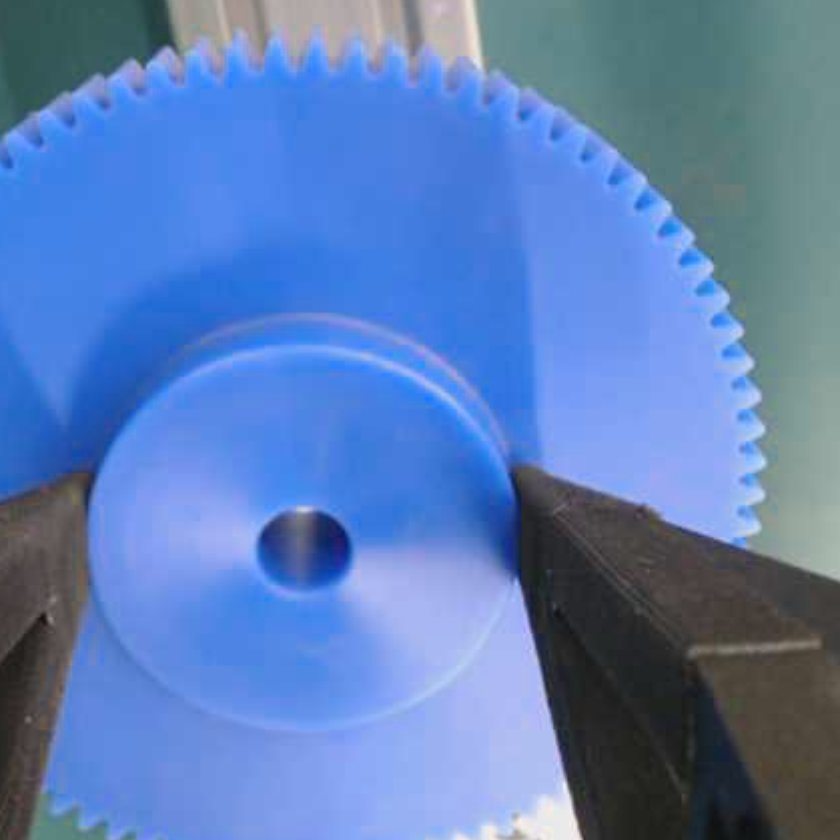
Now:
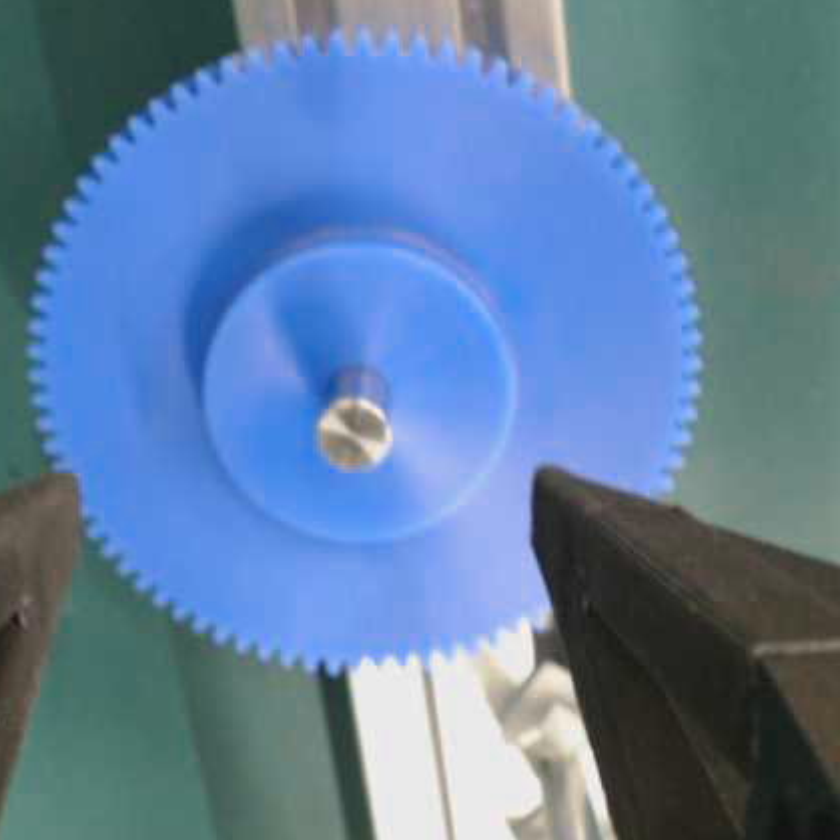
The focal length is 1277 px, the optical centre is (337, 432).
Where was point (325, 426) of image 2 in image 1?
moved
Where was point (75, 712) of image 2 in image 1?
hidden
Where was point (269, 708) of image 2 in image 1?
hidden
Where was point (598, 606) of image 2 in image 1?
on the gripper
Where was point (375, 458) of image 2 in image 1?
moved
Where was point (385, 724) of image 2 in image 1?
hidden
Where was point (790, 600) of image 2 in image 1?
on the gripper
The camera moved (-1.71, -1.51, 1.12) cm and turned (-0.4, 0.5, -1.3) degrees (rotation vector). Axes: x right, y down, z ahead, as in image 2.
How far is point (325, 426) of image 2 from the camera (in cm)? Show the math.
Match in image 1: it moved, so can't triangulate
Depth ~ 21.3 cm
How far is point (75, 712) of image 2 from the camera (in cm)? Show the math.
Match in image 1: hidden, so can't triangulate
Depth ~ 33.2 cm
